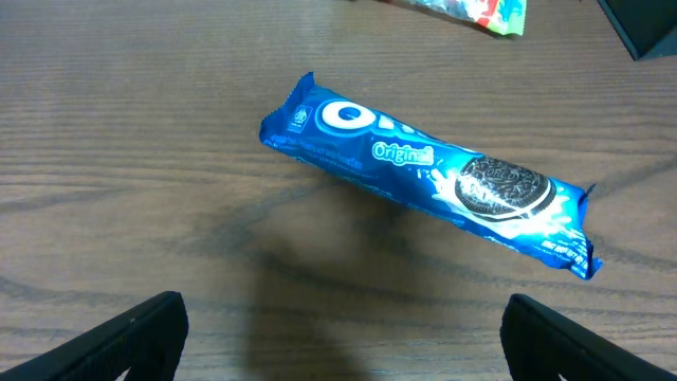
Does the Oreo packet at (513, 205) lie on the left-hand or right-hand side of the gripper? right
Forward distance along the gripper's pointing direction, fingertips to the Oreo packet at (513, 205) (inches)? 3.0 in
